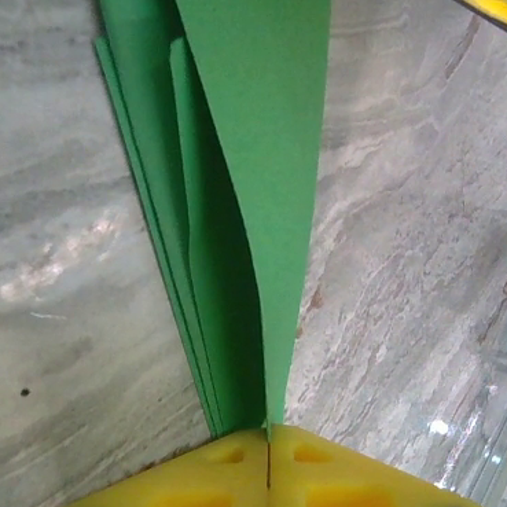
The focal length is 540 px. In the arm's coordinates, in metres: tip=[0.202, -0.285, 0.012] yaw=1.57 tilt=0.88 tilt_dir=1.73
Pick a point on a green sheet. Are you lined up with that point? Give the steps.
Green sheet: pixel (212, 52)
Where the gripper would land, going straight down: (246, 449)
Gap right in the picture ≈ -0.010 m
Gap up in the picture ≈ 0.066 m
Picture right, in the arm's axes = (cos(yaw), sin(yaw)) = (cos(1.57), sin(1.57)) = (0.001, 1.000)
Picture up, in the arm's axes = (-sin(yaw), cos(yaw)) = (-1.000, 0.001)
Move = gap right × picture right + gap up × picture up = -0.010 × (0.001, 1.000) + 0.066 × (-1.000, 0.001) = (-0.066, -0.010) m
New position = tip + move = (0.202, -0.285) + (-0.066, -0.010) = (0.136, -0.295) m
Length of the move = √((-0.066)² + (-0.010)²) = 0.067 m
Lined up (within 0.02 m)? 0.067 ≥ 0.02, so no
